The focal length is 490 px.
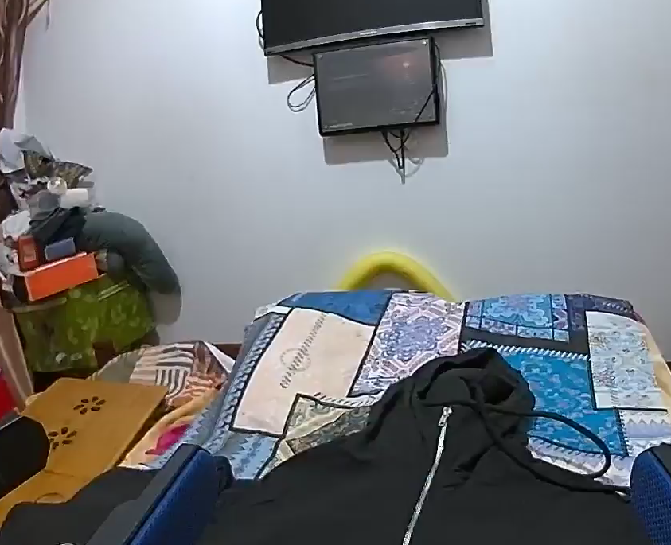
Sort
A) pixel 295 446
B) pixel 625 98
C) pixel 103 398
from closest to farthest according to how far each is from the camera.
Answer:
1. pixel 295 446
2. pixel 103 398
3. pixel 625 98

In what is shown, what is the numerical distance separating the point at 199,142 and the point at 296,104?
0.405 m

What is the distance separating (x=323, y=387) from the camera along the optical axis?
30.82 inches

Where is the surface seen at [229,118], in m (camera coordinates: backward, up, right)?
(-1.708, 0.558, -0.397)

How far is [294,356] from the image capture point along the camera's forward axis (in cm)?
83.4

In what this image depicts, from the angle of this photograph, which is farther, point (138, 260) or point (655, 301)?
point (138, 260)

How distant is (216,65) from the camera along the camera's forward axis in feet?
5.475

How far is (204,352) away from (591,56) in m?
1.457

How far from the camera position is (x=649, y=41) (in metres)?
1.235

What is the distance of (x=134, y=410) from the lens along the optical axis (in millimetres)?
948

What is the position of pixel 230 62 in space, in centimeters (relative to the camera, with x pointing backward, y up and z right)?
(-165.2, 76.1, -40.3)

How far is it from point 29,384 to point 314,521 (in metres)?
1.744

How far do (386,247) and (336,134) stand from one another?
1.381 ft

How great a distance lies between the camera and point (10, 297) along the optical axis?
5.233 ft

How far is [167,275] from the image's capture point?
1.872 meters

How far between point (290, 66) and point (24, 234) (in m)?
1.176

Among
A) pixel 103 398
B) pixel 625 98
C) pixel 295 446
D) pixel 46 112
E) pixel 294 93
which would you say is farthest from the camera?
pixel 46 112

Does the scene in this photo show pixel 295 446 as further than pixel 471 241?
No

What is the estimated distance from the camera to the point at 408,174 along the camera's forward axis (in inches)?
62.87

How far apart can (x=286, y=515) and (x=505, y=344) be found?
0.496 meters

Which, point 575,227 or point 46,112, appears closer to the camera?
point 575,227

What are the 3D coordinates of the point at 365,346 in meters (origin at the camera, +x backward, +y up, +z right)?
(-0.877, -0.133, 0.054)

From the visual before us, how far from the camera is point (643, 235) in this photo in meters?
1.415
